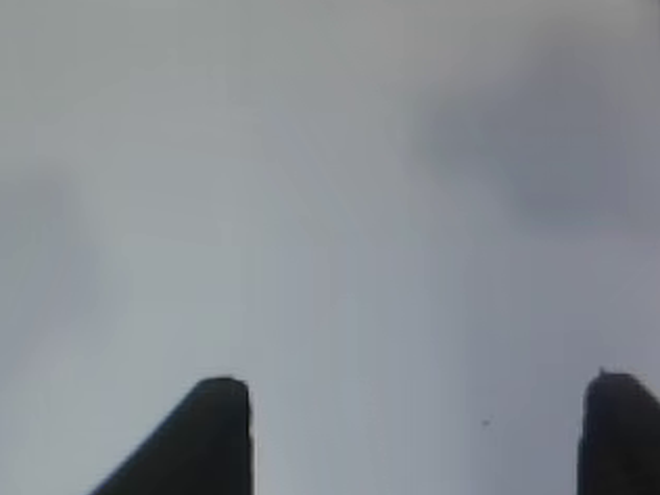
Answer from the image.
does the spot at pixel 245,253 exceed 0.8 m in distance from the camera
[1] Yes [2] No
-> 2
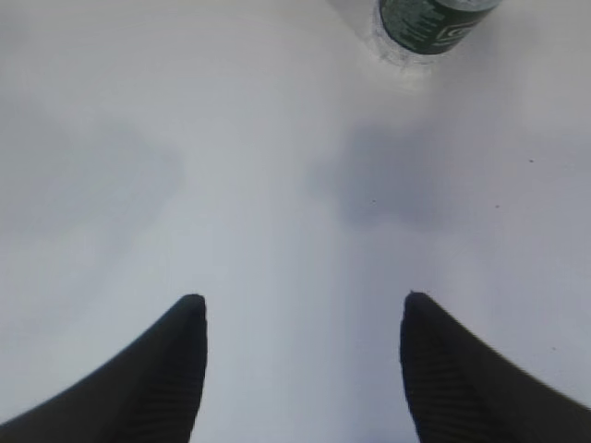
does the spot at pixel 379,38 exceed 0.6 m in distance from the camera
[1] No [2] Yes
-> 1
